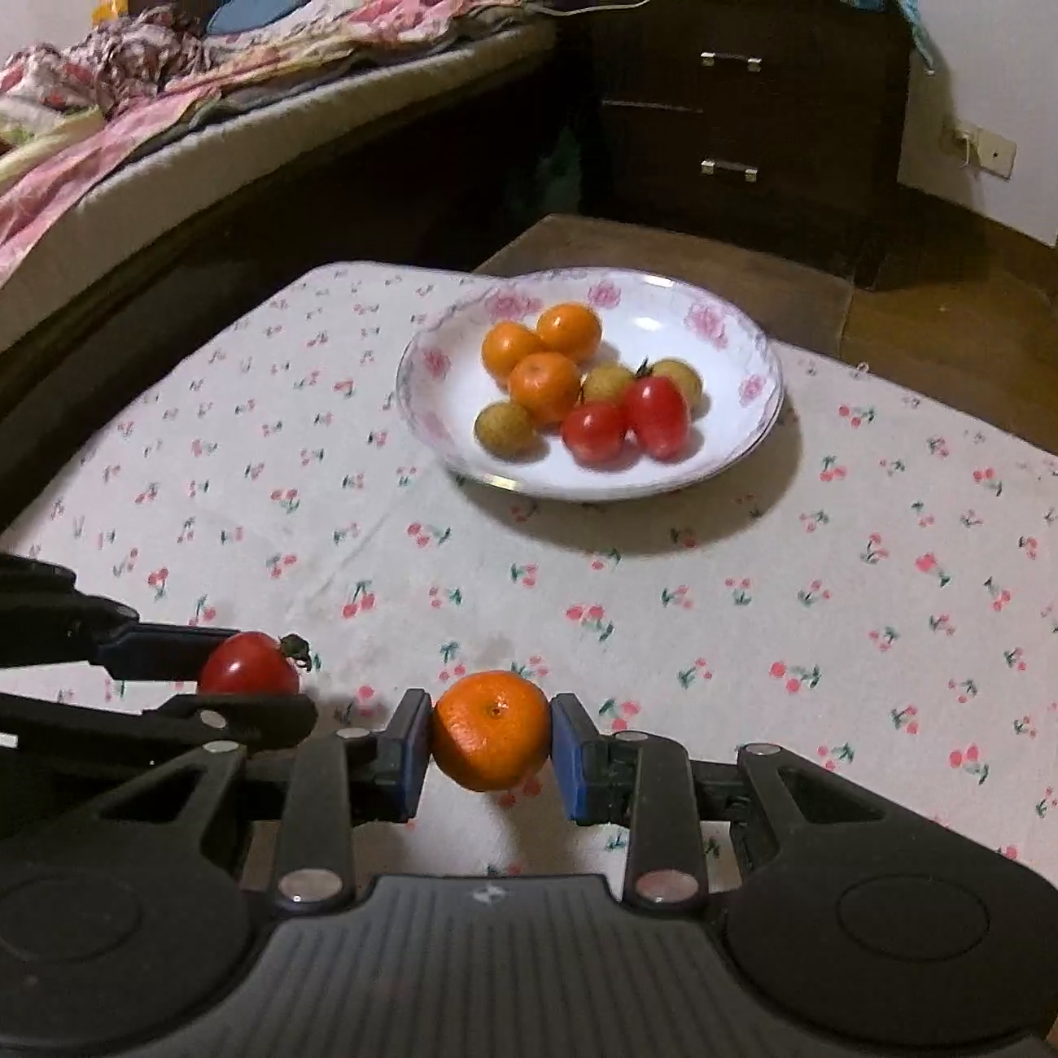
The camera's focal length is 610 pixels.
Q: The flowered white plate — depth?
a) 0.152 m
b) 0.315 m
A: b) 0.315 m
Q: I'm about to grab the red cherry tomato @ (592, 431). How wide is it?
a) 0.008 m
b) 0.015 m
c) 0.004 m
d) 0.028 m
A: d) 0.028 m
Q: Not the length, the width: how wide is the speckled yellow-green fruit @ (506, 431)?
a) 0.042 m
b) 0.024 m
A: b) 0.024 m
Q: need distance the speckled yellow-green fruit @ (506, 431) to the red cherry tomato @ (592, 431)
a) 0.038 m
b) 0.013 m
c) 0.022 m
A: a) 0.038 m
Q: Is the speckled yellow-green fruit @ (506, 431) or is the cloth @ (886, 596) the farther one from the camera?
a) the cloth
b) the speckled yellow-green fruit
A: b) the speckled yellow-green fruit
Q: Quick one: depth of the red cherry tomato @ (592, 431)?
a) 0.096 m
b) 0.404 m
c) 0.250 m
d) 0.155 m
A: c) 0.250 m
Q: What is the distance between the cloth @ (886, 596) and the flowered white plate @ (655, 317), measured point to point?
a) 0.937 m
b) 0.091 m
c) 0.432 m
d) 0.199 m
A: d) 0.199 m
